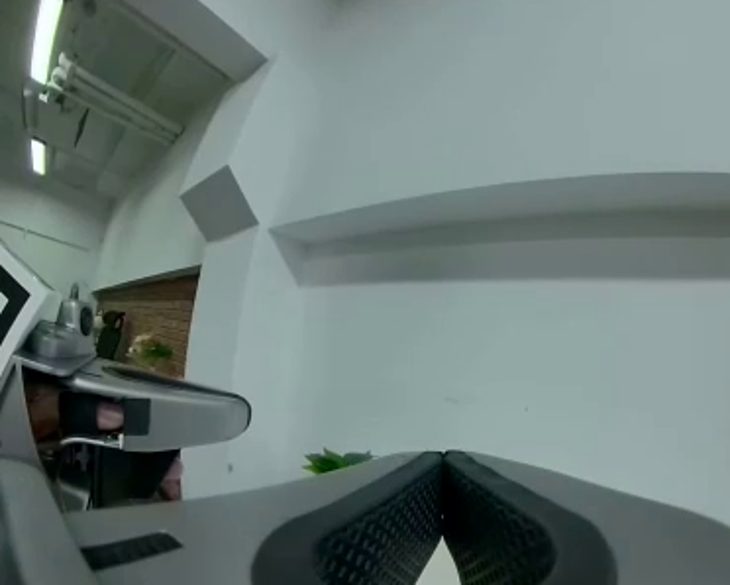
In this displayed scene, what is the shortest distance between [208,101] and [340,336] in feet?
7.894

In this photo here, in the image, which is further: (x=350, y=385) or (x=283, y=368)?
(x=283, y=368)

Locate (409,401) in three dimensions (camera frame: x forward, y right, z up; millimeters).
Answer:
(706, 103, -272)

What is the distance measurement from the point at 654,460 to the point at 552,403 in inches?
9.59

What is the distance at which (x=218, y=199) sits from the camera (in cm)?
99.0

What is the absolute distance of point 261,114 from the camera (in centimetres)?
93.9

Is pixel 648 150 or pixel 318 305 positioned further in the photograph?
pixel 318 305

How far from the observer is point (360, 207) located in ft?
2.406

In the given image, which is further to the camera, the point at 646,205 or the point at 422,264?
the point at 422,264

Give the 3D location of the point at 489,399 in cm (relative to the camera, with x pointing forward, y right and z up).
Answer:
(58.4, 26.6, -23.8)

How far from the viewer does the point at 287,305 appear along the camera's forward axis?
1.016m

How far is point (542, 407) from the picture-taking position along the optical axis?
50.9 centimetres

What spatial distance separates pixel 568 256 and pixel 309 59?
121.2cm

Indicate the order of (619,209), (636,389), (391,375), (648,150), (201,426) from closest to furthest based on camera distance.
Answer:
1. (201,426)
2. (648,150)
3. (636,389)
4. (619,209)
5. (391,375)

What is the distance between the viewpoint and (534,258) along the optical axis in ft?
1.939

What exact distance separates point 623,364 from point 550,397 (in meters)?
0.166

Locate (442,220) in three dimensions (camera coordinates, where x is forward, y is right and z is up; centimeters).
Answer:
(72.8, 19.2, 18.6)

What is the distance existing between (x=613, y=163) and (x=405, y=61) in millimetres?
713

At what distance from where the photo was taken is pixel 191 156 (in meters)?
1.889

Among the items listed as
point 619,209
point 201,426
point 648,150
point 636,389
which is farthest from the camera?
point 619,209

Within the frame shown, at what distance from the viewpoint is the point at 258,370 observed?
3.034 ft

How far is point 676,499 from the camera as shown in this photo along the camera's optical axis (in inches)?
11.35

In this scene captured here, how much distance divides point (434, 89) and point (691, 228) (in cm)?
71.2
